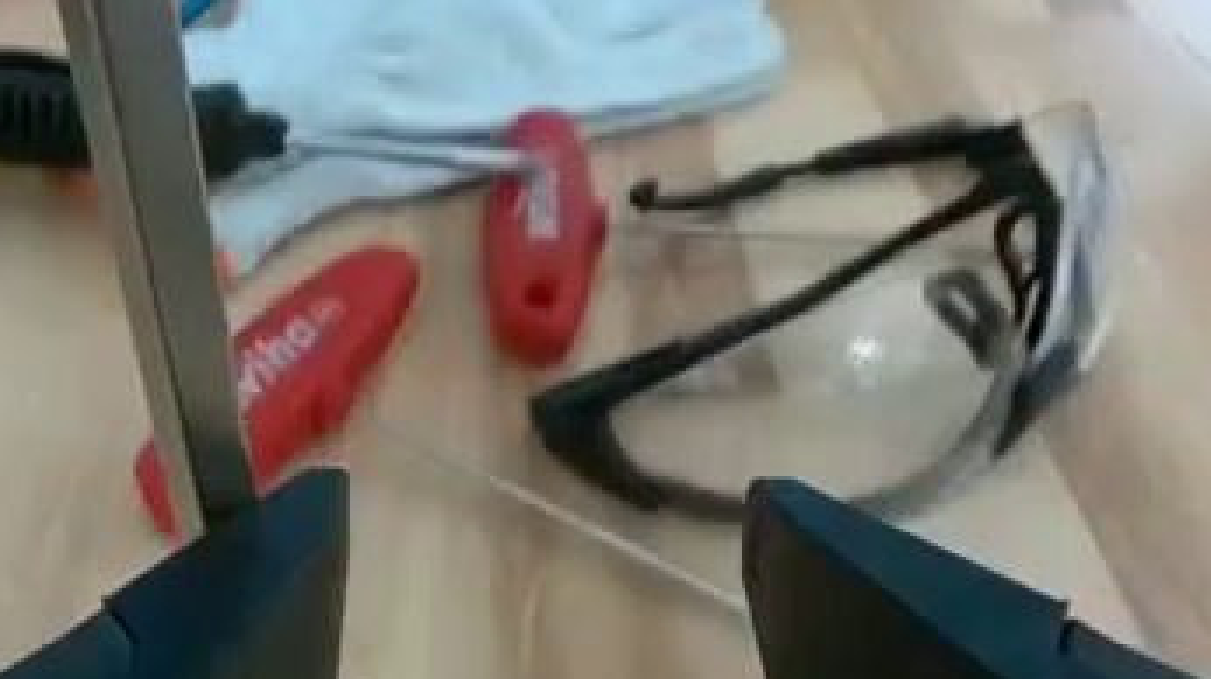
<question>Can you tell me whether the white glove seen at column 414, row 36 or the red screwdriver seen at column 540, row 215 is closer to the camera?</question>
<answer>red screwdriver</answer>
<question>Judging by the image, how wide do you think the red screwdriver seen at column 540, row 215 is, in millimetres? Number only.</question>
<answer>26</answer>
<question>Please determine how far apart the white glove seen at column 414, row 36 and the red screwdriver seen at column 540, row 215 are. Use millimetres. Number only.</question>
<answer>77</answer>
